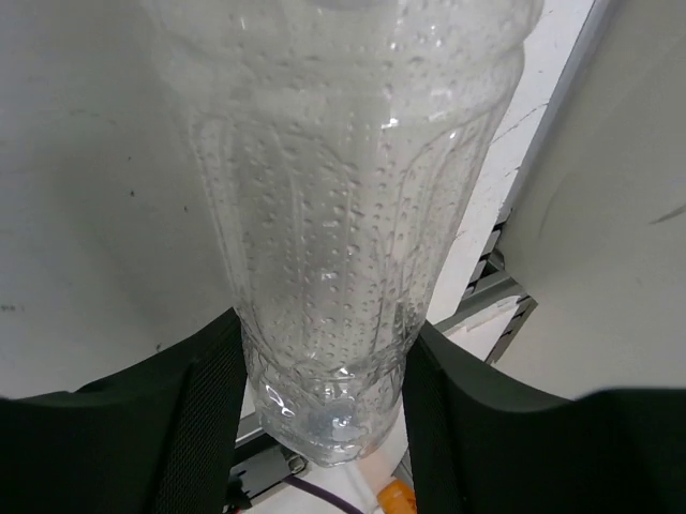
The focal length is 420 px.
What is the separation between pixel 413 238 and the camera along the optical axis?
0.097 metres

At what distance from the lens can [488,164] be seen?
0.192 m

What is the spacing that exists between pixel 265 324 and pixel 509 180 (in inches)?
6.21

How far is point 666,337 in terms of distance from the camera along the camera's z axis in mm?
278

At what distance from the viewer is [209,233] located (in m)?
0.133

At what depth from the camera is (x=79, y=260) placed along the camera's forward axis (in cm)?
11.4

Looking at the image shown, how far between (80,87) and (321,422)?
0.354 feet

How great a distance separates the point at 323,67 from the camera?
2.69 inches

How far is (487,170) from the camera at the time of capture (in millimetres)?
195

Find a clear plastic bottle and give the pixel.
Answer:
(343, 214)

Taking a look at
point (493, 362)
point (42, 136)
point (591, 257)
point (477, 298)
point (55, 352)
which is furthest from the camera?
point (493, 362)

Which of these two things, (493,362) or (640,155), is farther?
(493,362)

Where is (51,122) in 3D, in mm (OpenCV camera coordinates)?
(-63, -30, 89)

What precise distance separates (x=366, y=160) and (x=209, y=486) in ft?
0.277

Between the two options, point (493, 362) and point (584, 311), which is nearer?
point (584, 311)

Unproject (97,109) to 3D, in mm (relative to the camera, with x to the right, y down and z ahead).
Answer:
(-55, -34, 92)

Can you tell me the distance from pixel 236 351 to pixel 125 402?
60 mm

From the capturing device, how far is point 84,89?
0.089 metres
